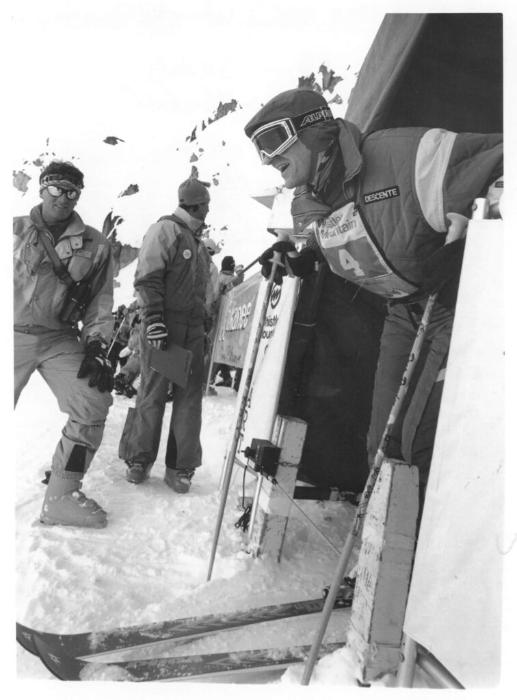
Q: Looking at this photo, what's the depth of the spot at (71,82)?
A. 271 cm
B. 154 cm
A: A. 271 cm
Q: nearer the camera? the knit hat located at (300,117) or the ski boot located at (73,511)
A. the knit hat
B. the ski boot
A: A. the knit hat
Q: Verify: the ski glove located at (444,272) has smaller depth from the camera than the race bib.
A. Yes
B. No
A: A. Yes
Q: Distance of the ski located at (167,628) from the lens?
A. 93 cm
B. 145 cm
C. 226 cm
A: C. 226 cm
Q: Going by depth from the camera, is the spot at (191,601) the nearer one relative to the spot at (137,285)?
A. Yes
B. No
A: A. Yes
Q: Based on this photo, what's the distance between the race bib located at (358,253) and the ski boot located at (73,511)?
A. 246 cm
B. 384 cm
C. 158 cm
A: C. 158 cm
